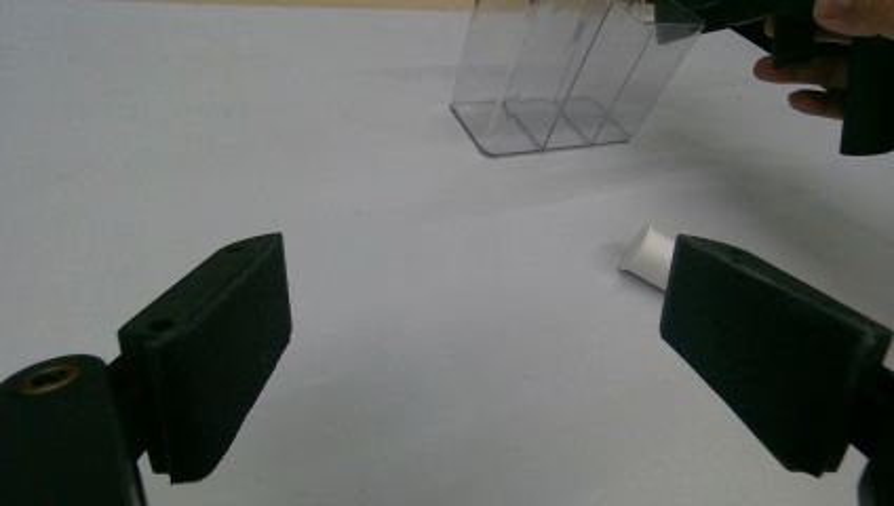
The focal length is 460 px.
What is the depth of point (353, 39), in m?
0.347
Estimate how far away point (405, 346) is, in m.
0.187
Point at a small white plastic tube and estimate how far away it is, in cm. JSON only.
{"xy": [646, 258], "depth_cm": 22.9}
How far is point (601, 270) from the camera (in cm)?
24.2
